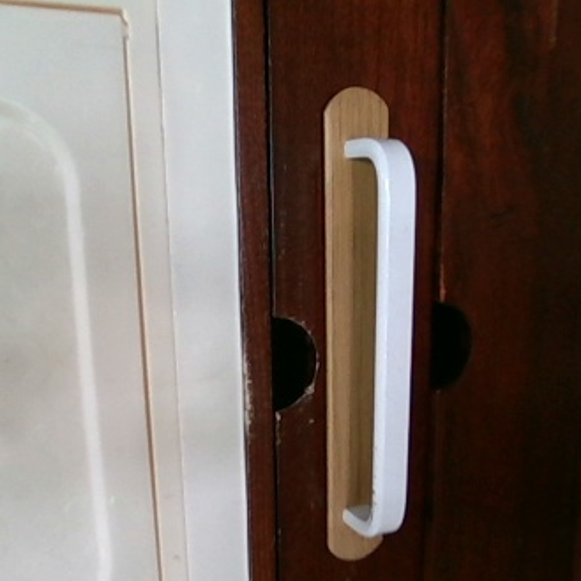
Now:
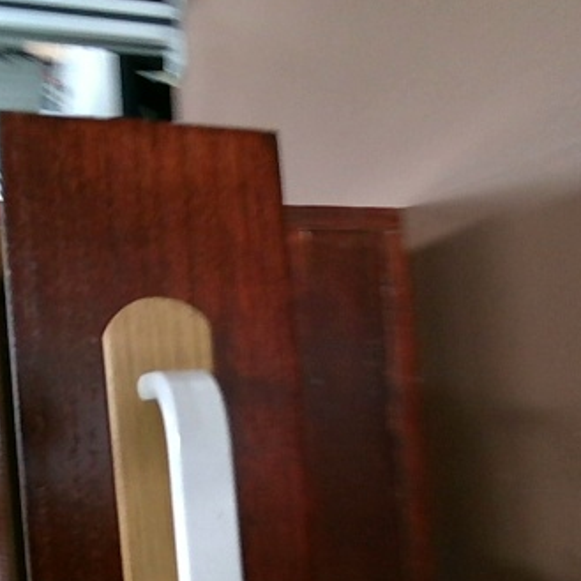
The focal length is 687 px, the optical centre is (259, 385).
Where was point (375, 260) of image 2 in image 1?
out of view
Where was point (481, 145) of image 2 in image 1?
out of view
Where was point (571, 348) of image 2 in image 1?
out of view
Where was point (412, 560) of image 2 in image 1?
out of view
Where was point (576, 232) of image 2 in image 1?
out of view
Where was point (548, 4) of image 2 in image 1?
out of view
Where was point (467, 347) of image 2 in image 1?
out of view
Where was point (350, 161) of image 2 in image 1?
out of view
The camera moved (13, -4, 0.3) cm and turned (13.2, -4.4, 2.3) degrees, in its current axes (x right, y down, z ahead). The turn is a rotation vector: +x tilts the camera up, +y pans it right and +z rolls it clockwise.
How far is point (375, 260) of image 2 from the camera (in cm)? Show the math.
Same point in image 1: out of view, so can't triangulate
Estimated depth ≈ 33.4 cm
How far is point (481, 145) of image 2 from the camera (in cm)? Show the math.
Same point in image 1: out of view, so can't triangulate
Estimated depth ≈ 27.3 cm
